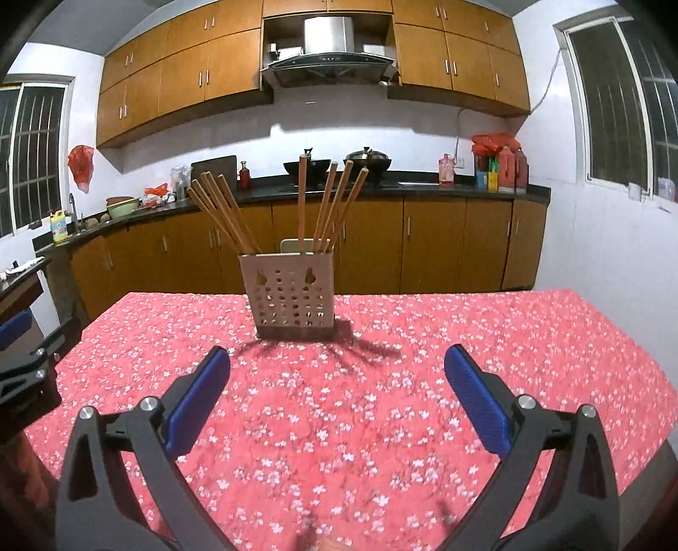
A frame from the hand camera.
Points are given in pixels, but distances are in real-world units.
<question>Between pixel (178,261) and pixel (306,78), what's the distance?</question>
<answer>I'd say 1.55 m.</answer>
<question>Checking: how far is pixel (496,362) from pixel (441,348)?</question>
<answer>I get 0.09 m.</answer>
<question>I'm trying to figure out if pixel (349,248) or pixel (441,348) is closer to the camera. Which?</question>
<answer>Closer: pixel (441,348)</answer>
<question>Work out how far pixel (312,416) is from the camera's viewpoint.</question>
<answer>Around 0.26 m.</answer>
<question>Which of these is closer to the viewer: pixel (496,362) or pixel (178,261)?</question>
<answer>It looks like pixel (496,362) is nearer.</answer>
<question>From where this photo was taken, how far away is pixel (201,109)?</question>
<answer>1.44 m from the camera.</answer>
